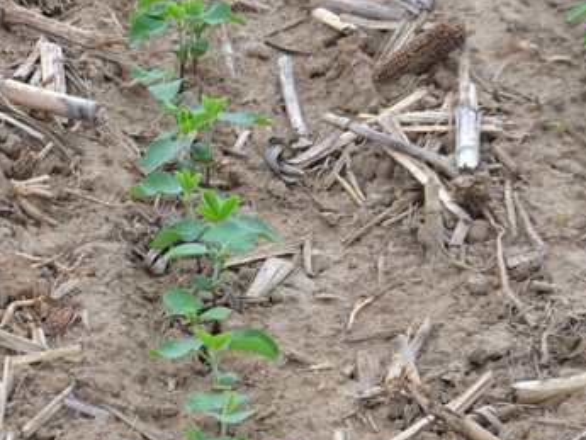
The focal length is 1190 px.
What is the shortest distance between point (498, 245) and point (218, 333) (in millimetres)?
889

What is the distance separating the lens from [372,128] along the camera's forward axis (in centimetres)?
390

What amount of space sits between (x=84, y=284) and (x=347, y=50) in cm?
137

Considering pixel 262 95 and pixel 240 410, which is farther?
pixel 262 95

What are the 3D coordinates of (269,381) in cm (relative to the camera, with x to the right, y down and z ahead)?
(-7, 44, 329)

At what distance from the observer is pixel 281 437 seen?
10.3 ft

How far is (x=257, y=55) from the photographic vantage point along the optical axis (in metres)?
4.17

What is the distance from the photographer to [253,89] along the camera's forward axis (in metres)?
4.07

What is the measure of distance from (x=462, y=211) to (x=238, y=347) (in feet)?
3.15

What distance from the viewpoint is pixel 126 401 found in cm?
309

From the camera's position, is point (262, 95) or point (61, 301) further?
point (262, 95)

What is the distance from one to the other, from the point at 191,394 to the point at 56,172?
35.1 inches

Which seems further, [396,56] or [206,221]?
[396,56]

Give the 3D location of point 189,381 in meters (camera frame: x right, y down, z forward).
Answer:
(-0.28, 0.44, 3.24)

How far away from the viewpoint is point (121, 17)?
4.07 metres

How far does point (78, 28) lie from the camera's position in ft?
12.9

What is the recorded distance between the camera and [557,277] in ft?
11.6

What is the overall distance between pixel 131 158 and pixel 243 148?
39cm

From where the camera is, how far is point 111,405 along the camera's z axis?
3059 mm

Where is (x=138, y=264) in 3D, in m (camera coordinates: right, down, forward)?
(-0.45, 0.13, 3.44)

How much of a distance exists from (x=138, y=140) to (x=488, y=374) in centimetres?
132
